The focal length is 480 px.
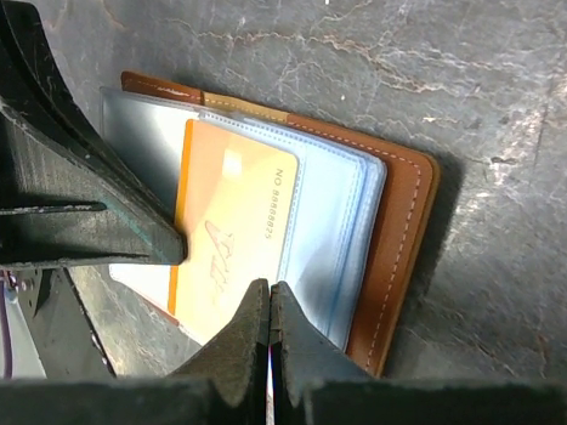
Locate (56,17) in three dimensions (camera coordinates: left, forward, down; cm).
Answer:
(14.3, 30.1, -12.2)

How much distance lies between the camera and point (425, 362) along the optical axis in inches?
5.15

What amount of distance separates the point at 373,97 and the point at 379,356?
73 mm

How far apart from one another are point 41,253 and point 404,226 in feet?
0.481

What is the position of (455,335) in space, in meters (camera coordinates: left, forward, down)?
(-0.045, 0.123, 0.032)

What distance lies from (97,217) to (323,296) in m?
0.095

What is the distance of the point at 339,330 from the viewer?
0.143 metres

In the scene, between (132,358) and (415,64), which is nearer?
(415,64)

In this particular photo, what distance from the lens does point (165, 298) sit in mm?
207

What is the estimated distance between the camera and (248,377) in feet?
0.247

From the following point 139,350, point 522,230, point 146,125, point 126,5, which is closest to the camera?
point 522,230

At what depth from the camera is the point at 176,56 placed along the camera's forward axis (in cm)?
20.5

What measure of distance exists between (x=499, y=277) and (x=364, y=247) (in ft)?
0.116

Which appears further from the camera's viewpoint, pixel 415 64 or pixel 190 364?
pixel 415 64

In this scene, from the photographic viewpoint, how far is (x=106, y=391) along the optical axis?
0.033 m

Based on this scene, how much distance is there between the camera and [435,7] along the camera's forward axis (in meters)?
0.120

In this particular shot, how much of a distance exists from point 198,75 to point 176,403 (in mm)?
179

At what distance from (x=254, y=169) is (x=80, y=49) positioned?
7.04 inches

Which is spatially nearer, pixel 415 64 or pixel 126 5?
pixel 415 64

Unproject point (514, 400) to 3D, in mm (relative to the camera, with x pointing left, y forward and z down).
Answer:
(-16, 33, 13)

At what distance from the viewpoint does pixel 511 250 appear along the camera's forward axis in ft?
0.366

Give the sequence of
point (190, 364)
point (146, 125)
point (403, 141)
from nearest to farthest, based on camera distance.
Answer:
point (190, 364), point (403, 141), point (146, 125)

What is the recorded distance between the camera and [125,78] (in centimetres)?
21.9
